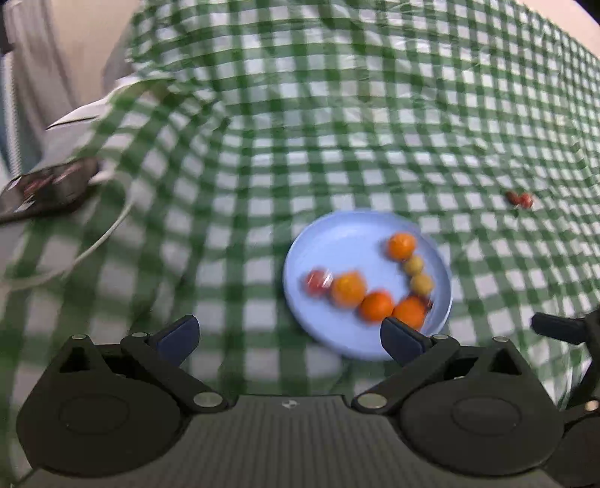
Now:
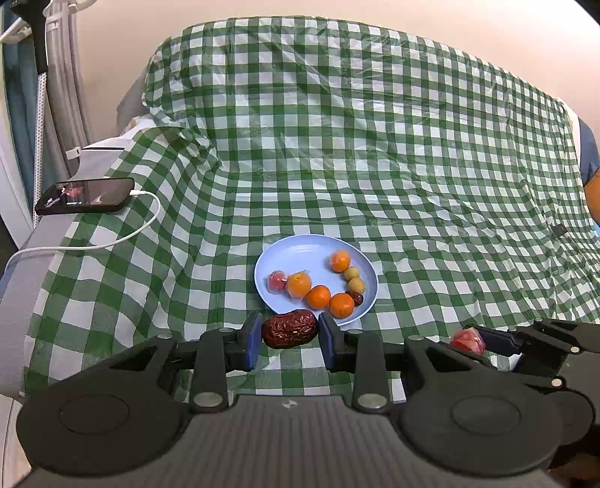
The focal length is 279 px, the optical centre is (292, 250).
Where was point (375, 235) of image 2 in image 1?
[435, 207]
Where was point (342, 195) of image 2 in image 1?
[388, 154]
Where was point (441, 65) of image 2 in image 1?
[488, 6]
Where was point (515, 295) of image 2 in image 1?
[584, 287]
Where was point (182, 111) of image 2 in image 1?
[176, 63]
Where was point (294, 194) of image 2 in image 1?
[327, 154]
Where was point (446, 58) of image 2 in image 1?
[492, 0]
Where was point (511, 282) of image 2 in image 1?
[580, 268]
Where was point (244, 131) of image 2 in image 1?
[257, 78]
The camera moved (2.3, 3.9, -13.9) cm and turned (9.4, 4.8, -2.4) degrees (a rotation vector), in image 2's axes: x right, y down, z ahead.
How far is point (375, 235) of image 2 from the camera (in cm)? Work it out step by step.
Match in image 1: (435, 207)
Lens distortion: too large to triangulate
Depth ≈ 56.7 cm
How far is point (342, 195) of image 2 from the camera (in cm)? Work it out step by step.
Match in image 1: (388, 154)
Lens distortion: too large to triangulate
Depth ≈ 65.9 cm
